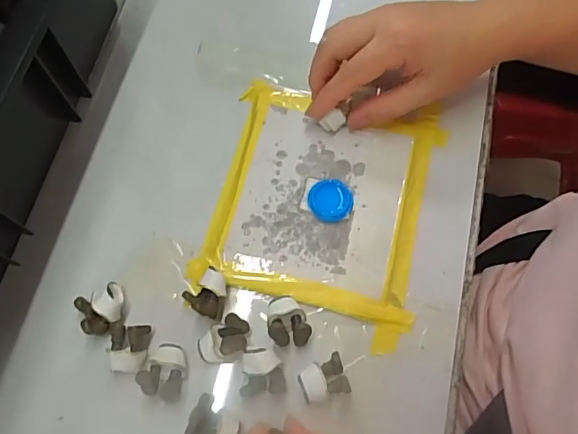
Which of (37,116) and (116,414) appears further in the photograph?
(37,116)

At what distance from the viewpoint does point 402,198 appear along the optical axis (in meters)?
0.332

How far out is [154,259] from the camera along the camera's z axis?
319 mm

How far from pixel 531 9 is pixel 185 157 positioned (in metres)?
0.252

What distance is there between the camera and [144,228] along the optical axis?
1.072ft

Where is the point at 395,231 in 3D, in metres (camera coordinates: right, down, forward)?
(0.071, 0.010, 0.326)

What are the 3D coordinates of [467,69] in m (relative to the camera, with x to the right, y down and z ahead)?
(0.116, -0.096, 0.316)

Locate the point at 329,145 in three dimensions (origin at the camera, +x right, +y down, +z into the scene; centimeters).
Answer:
(2.9, -5.1, 34.7)

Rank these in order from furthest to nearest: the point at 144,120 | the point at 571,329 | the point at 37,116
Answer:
1. the point at 144,120
2. the point at 37,116
3. the point at 571,329

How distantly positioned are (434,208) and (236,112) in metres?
0.158

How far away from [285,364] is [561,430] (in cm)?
15.0

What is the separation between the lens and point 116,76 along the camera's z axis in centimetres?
37.2

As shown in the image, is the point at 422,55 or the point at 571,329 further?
the point at 422,55

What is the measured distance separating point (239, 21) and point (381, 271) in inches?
9.12

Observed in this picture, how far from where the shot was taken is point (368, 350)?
0.984 ft

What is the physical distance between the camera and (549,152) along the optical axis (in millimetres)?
731

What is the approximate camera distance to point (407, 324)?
30.5 cm

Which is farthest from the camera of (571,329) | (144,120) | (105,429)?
(144,120)

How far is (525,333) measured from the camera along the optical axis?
0.299 metres

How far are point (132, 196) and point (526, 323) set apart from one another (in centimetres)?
26.8

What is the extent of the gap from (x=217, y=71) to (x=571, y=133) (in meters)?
0.544

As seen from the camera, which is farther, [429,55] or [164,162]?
[164,162]

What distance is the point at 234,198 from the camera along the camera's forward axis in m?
0.334
